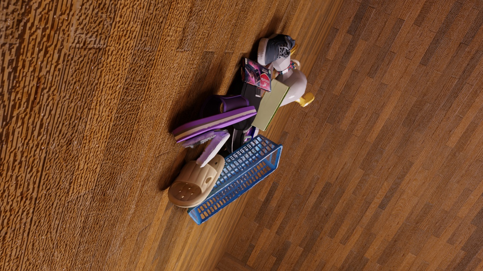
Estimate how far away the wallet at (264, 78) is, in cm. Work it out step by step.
Endpoints: (263, 66), (261, 97)
True size ≈ 10.5 cm
Apparent size = √((263 − 261)² + (97 − 66)²) = 31 px
Focal length ≈ 350 px
Distance = focal length × true size / apparent size = 350 × 10.5 / 31 = 118.5 cm
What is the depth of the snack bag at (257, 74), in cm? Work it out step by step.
Endpoints: (244, 58), (270, 91)
True size ≈ 12.9 cm
Apparent size = √((270 − 244)² + (91 − 58)²) = 42 px
Distance = focal length × true size / apparent size = 350 × 12.9 / 42 = 107.5 cm
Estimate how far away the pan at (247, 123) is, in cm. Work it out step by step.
Endpoints: (246, 82), (232, 152)
True size ≈ 24.0 cm
Apparent size = √((246 − 232)² + (152 − 82)²) = 71 px
Distance = focal length × true size / apparent size = 350 × 24.0 / 71 = 118.3 cm
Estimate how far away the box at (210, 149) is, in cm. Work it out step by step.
Endpoints: (196, 162), (230, 134)
True size ≈ 11.5 cm
Apparent size = √((230 − 196)² + (162 − 134)²) = 44 px
Distance = focal length × true size / apparent size = 350 × 11.5 / 44 = 91.5 cm
